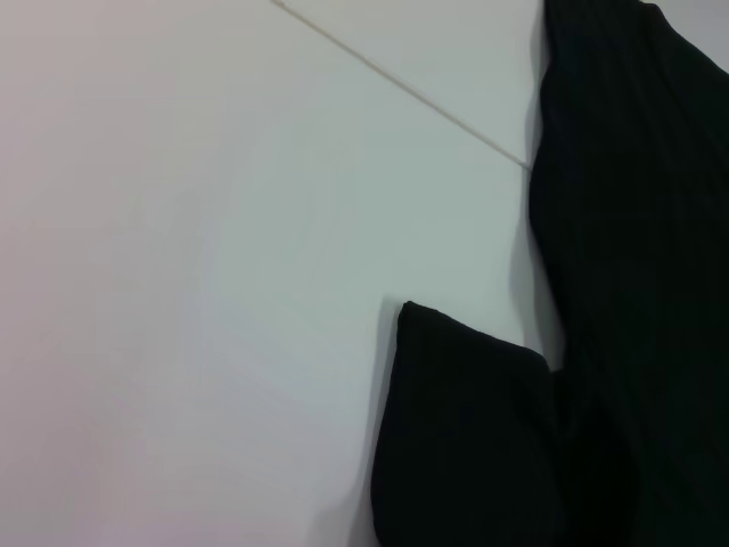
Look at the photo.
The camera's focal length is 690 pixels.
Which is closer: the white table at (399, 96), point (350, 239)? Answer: point (350, 239)
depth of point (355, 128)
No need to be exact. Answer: roughly 30 cm
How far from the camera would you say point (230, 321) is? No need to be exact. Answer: roughly 22 cm
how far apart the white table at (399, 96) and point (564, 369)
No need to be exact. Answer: roughly 15 cm
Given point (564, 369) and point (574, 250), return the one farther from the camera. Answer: point (574, 250)
